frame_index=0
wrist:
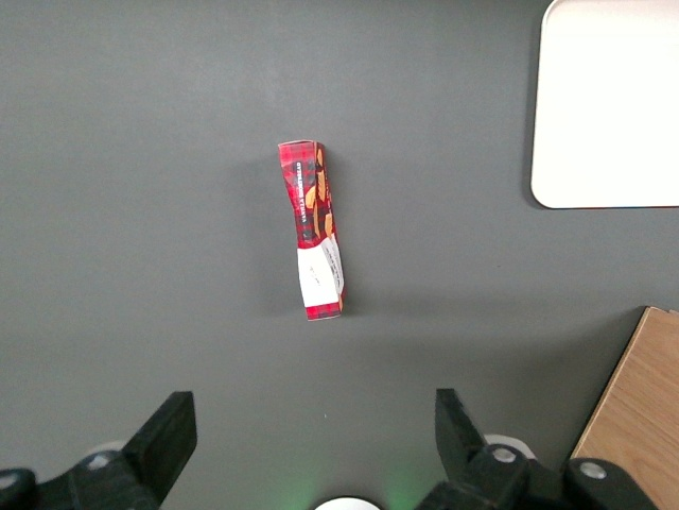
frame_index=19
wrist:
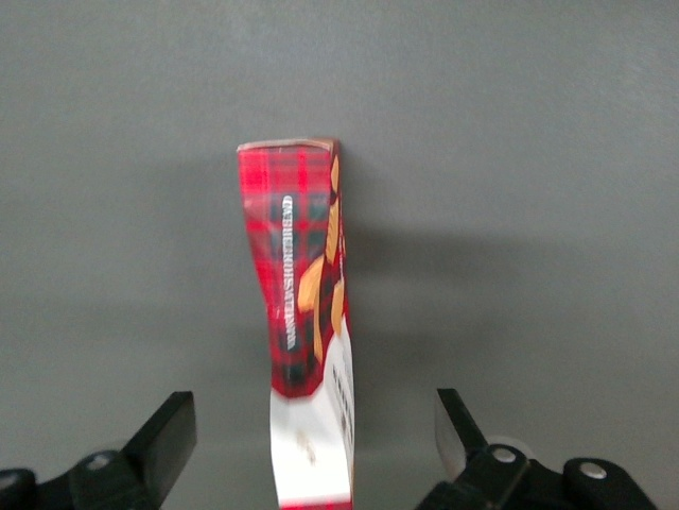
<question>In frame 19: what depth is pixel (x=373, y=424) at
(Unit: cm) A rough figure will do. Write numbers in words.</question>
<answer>Thirty-three centimetres.</answer>
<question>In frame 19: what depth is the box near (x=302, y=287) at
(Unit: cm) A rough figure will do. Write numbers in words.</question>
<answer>Nineteen centimetres.</answer>
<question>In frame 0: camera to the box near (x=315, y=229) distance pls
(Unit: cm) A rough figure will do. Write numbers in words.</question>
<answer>Forty-nine centimetres.</answer>
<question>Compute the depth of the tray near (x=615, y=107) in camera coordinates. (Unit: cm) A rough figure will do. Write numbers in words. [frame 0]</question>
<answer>Fifty-four centimetres.</answer>
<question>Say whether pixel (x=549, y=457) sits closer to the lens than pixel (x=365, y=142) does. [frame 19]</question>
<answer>No.</answer>
